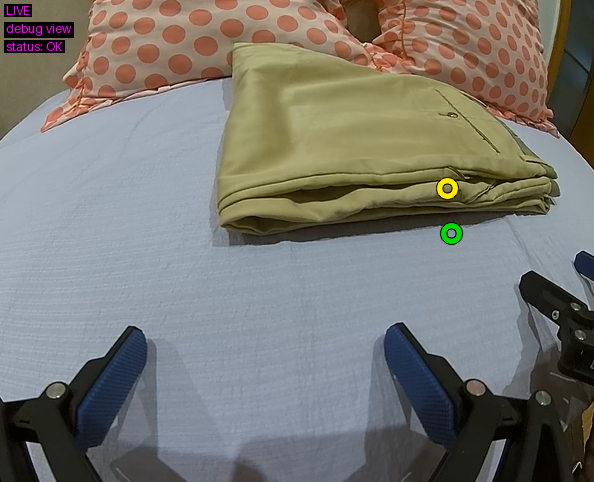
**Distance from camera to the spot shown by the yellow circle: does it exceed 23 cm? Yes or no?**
no

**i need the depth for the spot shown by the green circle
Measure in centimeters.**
16

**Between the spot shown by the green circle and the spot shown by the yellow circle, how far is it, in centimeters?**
3

